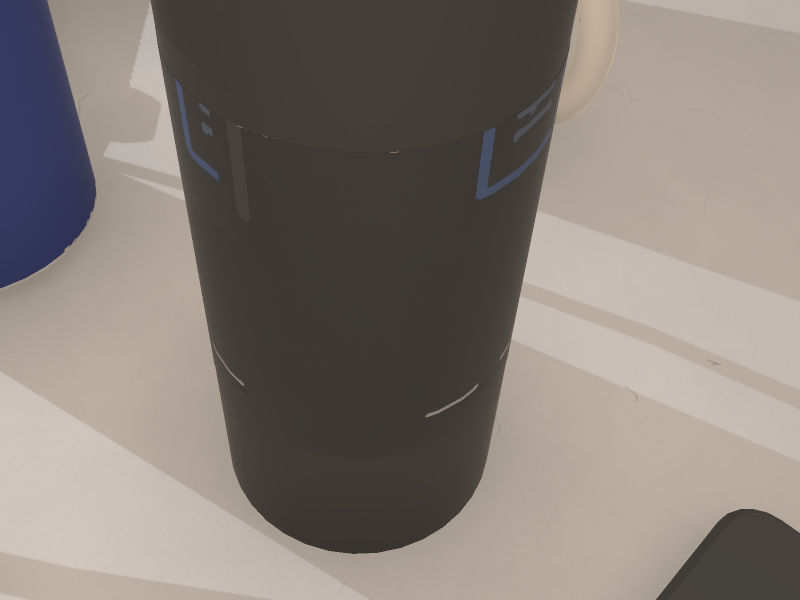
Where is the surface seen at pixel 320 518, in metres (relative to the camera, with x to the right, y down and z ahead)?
(-0.016, 0.045, 0.207)

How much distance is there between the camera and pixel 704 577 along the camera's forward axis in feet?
0.671

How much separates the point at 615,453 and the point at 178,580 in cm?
10.2

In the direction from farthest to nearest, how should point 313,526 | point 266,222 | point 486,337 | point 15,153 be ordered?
point 15,153
point 313,526
point 486,337
point 266,222

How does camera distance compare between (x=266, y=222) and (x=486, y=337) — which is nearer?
(x=266, y=222)

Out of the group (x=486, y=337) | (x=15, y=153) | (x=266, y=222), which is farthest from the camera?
(x=15, y=153)

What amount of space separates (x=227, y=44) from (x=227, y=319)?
60 millimetres

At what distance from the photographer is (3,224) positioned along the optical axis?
0.241 m

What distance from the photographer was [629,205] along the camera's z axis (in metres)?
0.288

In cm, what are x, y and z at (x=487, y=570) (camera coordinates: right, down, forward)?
(1.9, 5.8, 21.6)

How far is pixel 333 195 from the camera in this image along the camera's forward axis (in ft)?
0.444

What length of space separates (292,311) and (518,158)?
0.042 m

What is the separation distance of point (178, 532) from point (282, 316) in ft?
0.271

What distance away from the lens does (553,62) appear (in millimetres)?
136

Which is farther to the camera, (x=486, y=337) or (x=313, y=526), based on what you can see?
(x=313, y=526)

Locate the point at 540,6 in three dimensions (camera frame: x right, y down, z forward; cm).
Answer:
(1.7, -3.6, 12.3)

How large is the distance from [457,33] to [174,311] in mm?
158

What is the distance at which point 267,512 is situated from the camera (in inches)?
8.59

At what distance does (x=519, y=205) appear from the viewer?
0.153 metres

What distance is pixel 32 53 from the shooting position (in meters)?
0.225

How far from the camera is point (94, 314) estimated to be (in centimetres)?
25.7

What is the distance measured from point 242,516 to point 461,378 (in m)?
0.072

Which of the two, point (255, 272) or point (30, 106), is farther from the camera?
point (30, 106)
